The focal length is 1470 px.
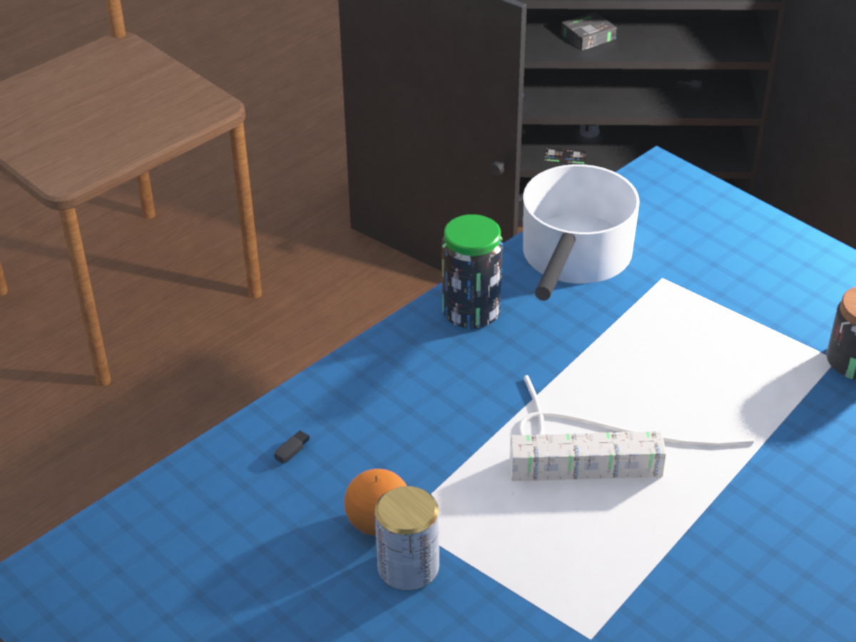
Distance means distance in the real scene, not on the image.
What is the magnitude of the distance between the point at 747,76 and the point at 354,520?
1767 millimetres

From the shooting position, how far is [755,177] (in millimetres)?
3147

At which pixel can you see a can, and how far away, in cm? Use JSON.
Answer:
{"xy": [407, 537], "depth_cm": 168.1}

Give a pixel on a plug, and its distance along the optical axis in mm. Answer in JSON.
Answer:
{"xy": [291, 447], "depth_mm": 1907}

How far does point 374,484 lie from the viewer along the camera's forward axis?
1775 millimetres

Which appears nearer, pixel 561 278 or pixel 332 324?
pixel 561 278

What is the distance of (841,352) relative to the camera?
6.539ft

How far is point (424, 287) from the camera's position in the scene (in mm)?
3099

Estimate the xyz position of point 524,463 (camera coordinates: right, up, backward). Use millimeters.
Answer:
(122, -180, -1857)

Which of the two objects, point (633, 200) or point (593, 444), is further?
point (633, 200)

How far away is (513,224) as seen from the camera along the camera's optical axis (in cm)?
291.3

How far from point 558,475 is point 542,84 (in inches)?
57.54

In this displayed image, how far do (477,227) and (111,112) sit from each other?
1034 millimetres

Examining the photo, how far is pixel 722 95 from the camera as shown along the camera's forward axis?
3.115 meters

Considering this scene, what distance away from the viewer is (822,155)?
2.849 metres

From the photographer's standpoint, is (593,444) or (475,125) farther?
(475,125)

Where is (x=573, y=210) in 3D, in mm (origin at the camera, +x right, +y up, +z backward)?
(225, 172, -2284)

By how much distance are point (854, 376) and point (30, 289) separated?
1.802 metres

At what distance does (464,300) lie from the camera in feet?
6.753
